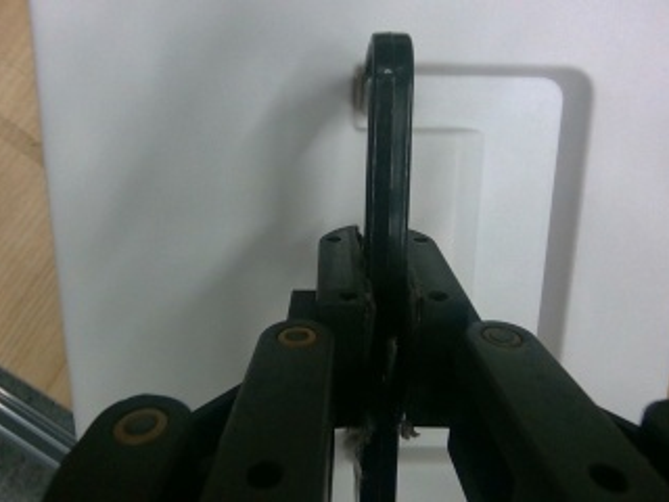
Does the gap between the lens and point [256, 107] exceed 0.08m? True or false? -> true
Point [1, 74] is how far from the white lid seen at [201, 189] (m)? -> 0.099m
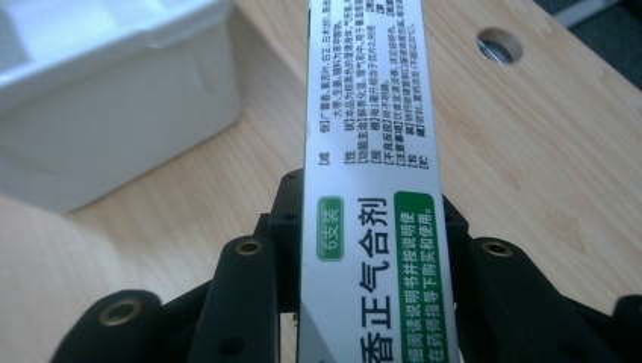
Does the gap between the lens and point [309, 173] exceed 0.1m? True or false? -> false
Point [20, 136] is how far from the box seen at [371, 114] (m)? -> 0.173m
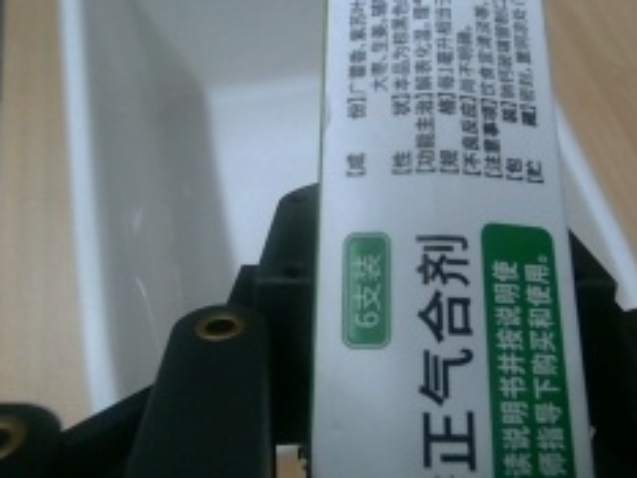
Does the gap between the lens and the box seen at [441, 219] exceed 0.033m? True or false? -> true
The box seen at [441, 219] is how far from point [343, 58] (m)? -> 0.026m
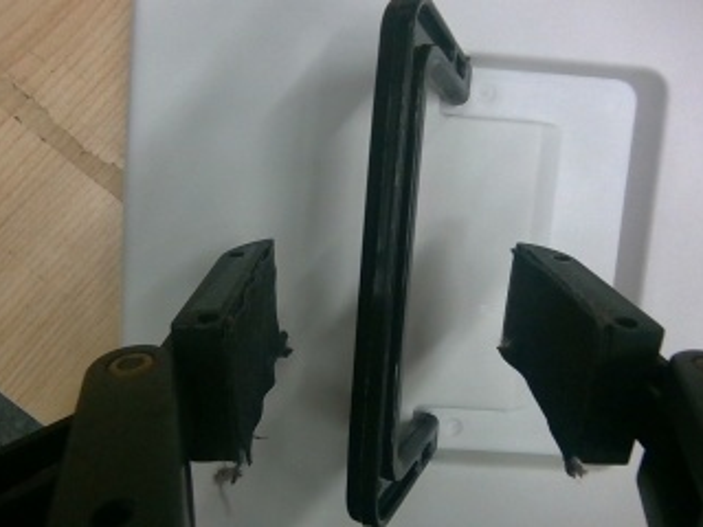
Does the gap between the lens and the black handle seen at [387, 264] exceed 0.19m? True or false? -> false
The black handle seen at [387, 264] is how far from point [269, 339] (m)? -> 0.032m
